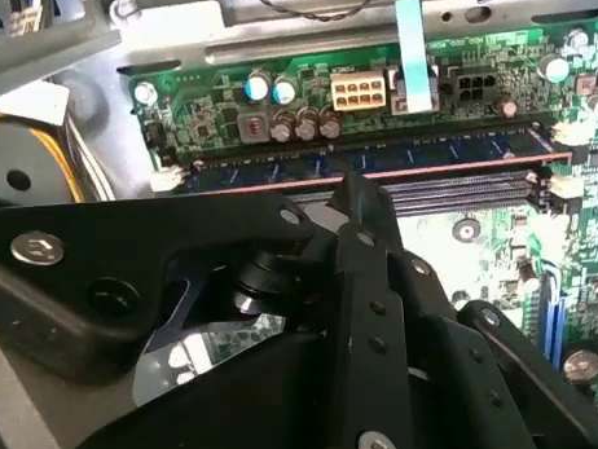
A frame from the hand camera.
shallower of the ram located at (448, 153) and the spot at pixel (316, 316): the spot at pixel (316, 316)
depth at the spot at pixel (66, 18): 18.7 cm
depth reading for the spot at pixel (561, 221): 20.6 cm
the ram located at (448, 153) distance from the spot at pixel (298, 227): 8.1 cm
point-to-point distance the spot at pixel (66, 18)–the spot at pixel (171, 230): 13.6 cm
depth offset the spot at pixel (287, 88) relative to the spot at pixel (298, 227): 6.8 cm
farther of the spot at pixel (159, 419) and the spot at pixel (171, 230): the spot at pixel (171, 230)
